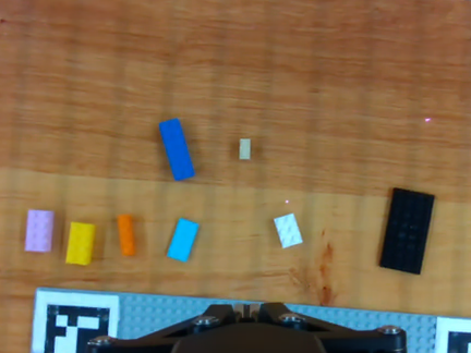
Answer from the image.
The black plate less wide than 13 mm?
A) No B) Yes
A
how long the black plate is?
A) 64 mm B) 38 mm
A
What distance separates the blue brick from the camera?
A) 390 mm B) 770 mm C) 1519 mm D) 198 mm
A
